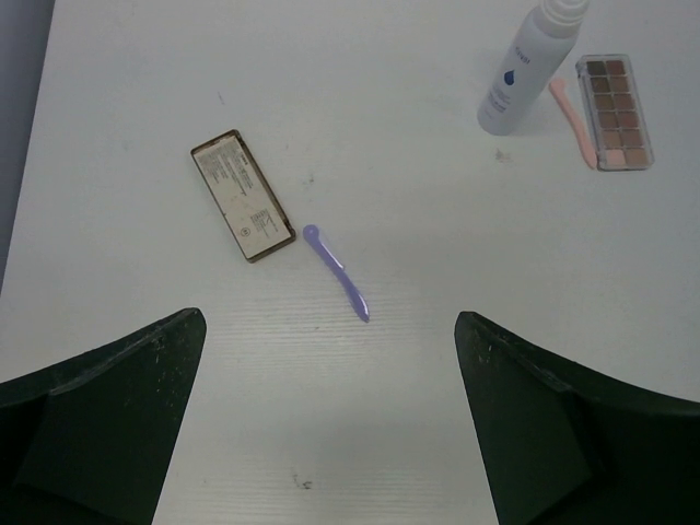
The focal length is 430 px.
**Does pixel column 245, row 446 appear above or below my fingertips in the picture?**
below

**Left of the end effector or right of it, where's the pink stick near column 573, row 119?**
right

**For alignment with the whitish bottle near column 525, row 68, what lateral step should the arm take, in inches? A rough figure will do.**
right: 6 in

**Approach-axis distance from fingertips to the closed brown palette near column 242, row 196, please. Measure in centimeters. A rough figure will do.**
23 cm

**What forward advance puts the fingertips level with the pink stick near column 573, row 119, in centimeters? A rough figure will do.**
31 cm

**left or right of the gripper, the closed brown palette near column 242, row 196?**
left

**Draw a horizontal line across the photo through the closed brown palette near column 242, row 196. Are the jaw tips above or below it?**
below

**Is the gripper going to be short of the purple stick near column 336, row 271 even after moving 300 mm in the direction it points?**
no

